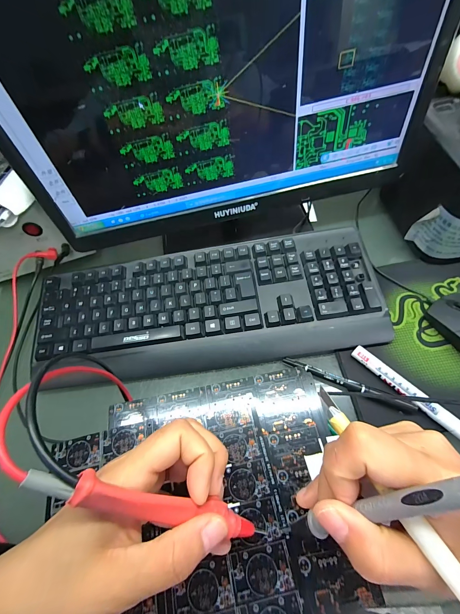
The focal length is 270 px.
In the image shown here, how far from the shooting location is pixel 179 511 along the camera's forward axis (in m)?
0.133

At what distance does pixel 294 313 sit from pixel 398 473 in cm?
21.5

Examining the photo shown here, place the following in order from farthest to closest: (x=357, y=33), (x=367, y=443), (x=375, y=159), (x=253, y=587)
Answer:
(x=375, y=159) → (x=357, y=33) → (x=253, y=587) → (x=367, y=443)

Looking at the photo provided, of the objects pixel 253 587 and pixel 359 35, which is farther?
pixel 359 35

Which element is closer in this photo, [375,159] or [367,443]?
[367,443]

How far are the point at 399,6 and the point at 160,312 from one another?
358 millimetres

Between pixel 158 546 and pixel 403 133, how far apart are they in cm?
43.5

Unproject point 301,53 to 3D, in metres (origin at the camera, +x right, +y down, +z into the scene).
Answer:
(0.063, -0.224, 0.253)

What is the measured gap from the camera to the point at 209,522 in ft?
0.435

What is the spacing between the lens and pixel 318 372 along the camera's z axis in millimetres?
302

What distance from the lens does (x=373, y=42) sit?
0.839ft

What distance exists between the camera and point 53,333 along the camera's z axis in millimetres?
337

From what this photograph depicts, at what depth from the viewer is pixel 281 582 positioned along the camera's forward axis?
15.5 cm

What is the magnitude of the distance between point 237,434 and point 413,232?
348 millimetres

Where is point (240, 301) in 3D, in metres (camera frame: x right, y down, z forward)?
(0.012, -0.006, 0.333)

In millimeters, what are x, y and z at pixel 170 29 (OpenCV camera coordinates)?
(-49, -222, 229)

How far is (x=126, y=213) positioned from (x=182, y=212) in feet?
0.225

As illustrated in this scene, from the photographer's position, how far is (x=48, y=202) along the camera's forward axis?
1.037 ft

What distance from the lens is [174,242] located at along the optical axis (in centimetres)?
43.2

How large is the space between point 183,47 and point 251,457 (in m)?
0.336

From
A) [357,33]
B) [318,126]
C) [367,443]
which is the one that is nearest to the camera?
[367,443]

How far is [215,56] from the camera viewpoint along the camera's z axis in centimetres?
24.5

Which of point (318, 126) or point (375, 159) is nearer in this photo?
point (318, 126)
